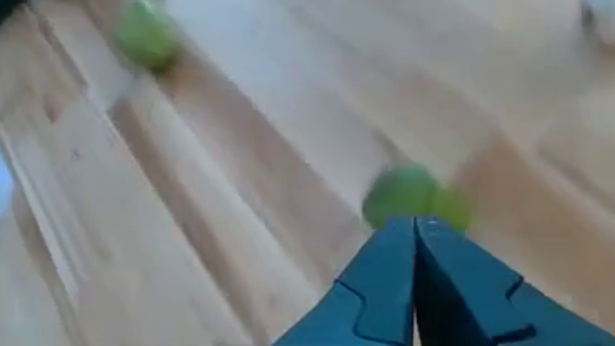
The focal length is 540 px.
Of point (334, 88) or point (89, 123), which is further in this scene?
point (89, 123)

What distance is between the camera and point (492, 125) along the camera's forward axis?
28.0cm

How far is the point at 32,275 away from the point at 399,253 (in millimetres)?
382

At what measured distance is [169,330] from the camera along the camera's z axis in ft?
1.08

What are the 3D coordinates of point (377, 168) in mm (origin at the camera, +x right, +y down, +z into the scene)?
(40, -3, 303)

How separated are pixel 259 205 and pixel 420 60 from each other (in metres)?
0.13

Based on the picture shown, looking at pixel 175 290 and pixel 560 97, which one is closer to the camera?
pixel 560 97

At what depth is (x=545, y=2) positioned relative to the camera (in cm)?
29.1

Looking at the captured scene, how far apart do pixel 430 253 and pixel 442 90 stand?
0.23m

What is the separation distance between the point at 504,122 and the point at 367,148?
3.10 inches

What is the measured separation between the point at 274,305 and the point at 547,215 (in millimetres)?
152

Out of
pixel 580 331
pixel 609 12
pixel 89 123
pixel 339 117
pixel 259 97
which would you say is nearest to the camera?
pixel 580 331

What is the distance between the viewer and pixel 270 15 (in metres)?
0.39

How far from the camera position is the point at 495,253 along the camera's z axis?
0.838 ft

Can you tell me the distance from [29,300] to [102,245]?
0.07m

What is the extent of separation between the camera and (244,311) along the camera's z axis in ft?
1.02

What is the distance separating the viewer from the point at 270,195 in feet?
1.09

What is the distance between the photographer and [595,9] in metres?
0.25

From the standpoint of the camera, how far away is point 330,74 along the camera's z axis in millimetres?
345

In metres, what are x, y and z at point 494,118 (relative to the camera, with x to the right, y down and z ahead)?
(0.101, -0.029, 0.281)

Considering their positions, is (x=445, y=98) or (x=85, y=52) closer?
(x=445, y=98)

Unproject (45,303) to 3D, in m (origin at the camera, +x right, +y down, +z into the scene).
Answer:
(-0.172, 0.086, 0.384)

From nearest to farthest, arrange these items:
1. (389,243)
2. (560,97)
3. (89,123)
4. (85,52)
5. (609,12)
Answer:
1. (389,243)
2. (609,12)
3. (560,97)
4. (89,123)
5. (85,52)
